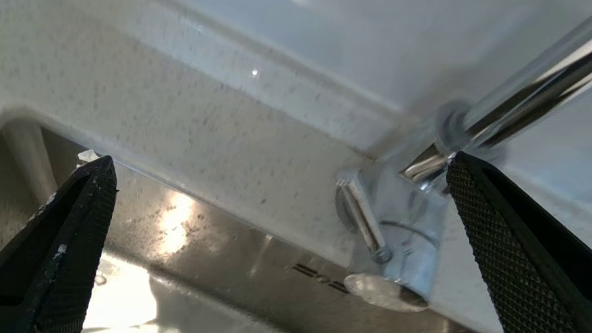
sensor-to-spot at (273, 240) distance (centimetres) = 30.4
the spot at (470, 288) → the spot at (354, 157) length (centimetres) = 12.9
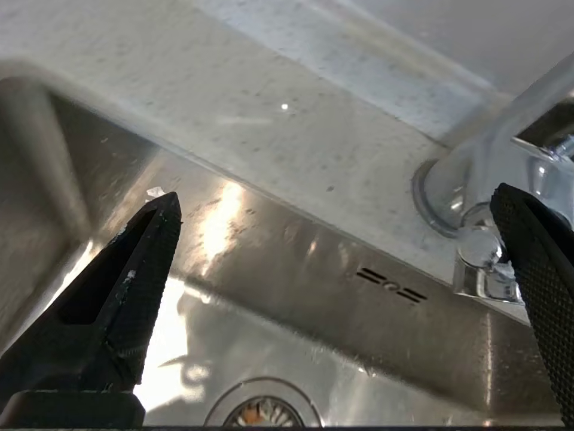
sensor-to-spot at (244, 357) distance (centimetres) = 35.7
the spot at (109, 351) → the spot at (46, 341) length (centimetres) = 1.0
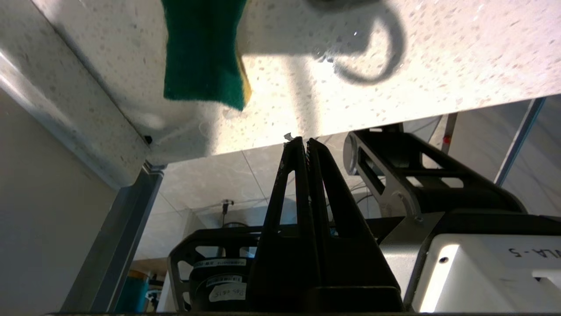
sensor-to-sponge located at (202, 48) distance (centimetres) = 17.0
the spot at (426, 62) → the sponge located at (202, 48) length (centimetres) = 14.9
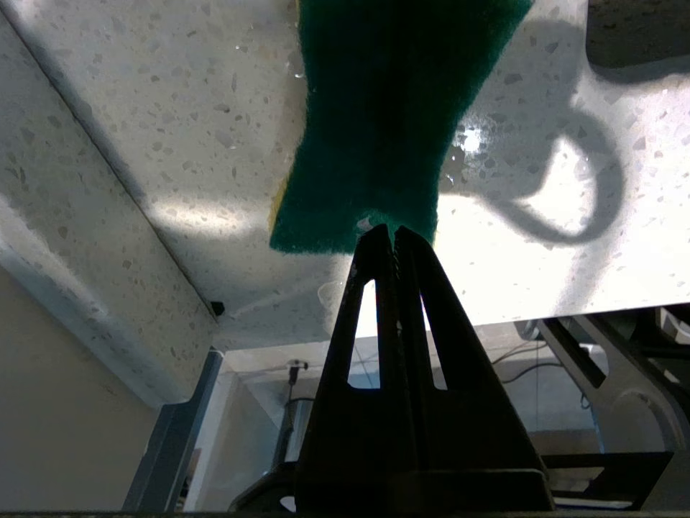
sensor-to-green-and-yellow sponge located at (387, 122) distance (centimetres) = 12.8
the spot at (633, 31) → the green-and-yellow sponge located at (387, 122) length (centimetres) = 9.4
